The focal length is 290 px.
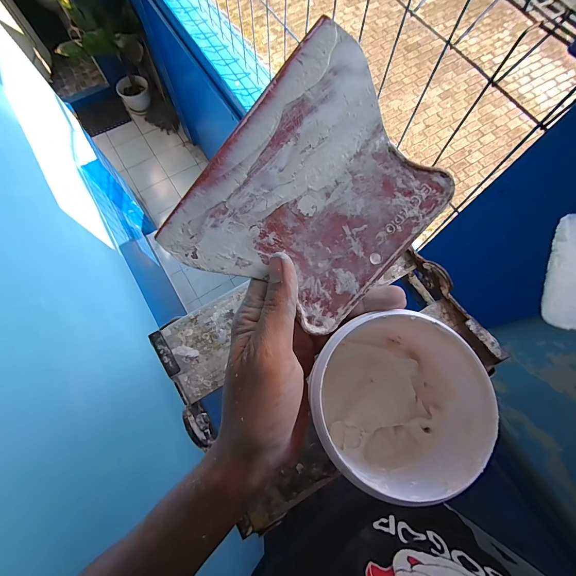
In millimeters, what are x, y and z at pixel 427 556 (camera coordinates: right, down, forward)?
(141, 272, 296)

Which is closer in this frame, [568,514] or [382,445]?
[382,445]

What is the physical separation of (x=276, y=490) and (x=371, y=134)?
290 millimetres

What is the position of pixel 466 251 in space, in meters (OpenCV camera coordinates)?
(0.327, -0.067, 0.534)

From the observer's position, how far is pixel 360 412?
0.259 m

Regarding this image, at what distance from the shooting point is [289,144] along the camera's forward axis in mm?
181

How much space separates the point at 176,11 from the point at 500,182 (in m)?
1.653

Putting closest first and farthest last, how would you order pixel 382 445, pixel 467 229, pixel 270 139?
pixel 270 139, pixel 382 445, pixel 467 229

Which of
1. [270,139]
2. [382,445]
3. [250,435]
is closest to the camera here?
[250,435]

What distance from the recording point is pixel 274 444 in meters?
0.165

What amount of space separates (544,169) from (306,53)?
0.382 metres

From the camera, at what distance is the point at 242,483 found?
0.172 m

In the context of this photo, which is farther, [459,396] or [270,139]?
[459,396]

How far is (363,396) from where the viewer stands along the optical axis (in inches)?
10.46

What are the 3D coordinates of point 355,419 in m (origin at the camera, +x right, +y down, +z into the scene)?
(0.059, 0.115, 0.256)

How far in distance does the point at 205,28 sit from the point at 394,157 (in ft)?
5.396

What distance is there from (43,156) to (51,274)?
0.900 metres

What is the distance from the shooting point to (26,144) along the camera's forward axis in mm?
1113

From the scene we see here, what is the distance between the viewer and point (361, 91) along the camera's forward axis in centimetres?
17.4

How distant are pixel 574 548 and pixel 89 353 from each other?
138.3cm

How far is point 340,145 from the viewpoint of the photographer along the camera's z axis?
0.179 m

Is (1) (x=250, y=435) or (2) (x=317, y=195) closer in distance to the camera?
(1) (x=250, y=435)

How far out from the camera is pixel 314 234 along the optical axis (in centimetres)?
18.9
